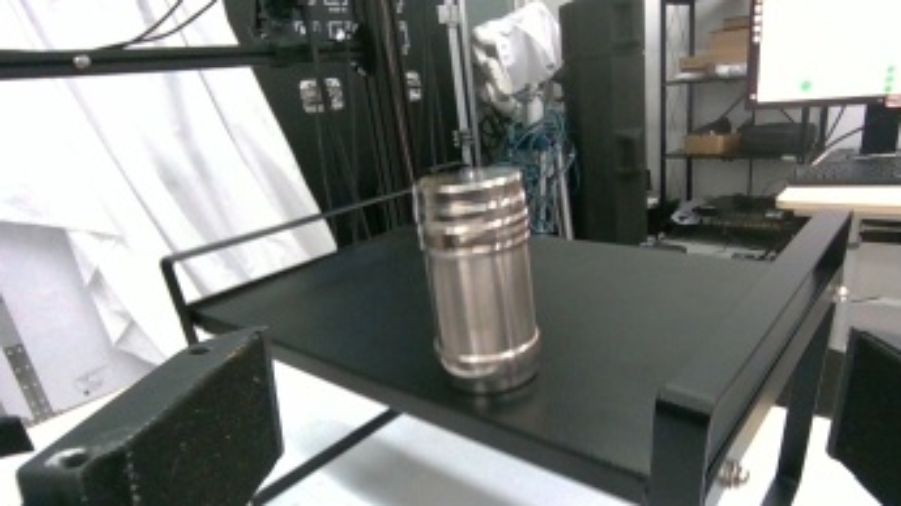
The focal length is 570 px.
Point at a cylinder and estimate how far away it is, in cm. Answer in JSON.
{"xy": [476, 280], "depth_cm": 20.1}
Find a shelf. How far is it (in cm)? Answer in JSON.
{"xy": [628, 314], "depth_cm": 27.3}
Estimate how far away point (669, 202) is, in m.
3.213
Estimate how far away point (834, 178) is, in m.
1.226
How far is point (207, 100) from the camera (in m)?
1.749
